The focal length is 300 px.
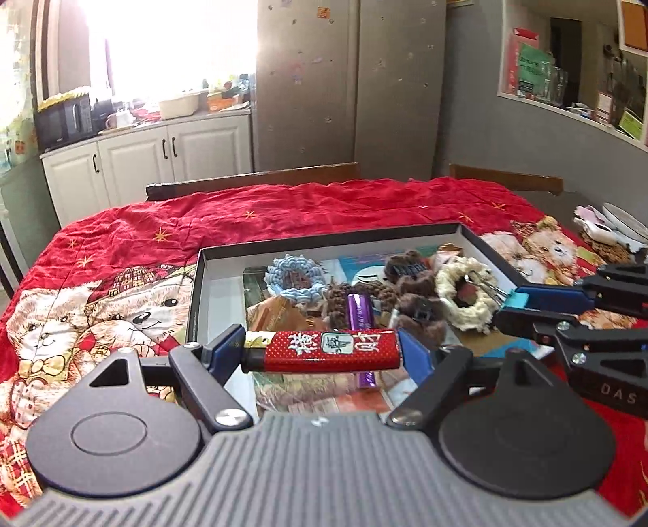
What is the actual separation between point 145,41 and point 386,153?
1776mm

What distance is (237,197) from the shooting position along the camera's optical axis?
0.48m

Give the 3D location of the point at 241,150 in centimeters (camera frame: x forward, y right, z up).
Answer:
(156.0, -43.9, 59.5)

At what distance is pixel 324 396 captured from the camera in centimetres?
20.2

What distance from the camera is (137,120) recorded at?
1.37 m

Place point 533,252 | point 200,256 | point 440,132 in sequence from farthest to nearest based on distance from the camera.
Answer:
point 440,132 → point 533,252 → point 200,256

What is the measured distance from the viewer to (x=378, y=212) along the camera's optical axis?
46.3 centimetres

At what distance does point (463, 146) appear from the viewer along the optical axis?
4.341 feet

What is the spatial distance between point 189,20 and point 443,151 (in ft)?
5.99

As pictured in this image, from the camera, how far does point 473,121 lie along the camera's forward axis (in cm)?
121.6

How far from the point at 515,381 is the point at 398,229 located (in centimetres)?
28.5

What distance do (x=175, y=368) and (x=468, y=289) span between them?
0.26m

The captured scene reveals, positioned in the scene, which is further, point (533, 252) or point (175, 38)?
point (175, 38)

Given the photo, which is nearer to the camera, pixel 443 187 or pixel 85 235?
pixel 85 235

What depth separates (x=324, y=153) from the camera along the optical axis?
4.375ft

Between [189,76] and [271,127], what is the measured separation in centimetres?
97.7

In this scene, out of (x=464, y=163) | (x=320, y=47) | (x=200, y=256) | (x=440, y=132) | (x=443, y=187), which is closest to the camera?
(x=200, y=256)

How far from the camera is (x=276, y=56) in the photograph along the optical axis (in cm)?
103.9

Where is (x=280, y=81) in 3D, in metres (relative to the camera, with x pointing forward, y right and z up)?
(1.107, -0.168, 0.741)

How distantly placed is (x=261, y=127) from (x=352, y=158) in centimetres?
45.7

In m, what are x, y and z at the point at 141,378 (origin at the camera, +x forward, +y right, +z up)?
(0.071, -0.052, -0.035)

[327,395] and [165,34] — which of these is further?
[165,34]

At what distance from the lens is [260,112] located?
1.17 m
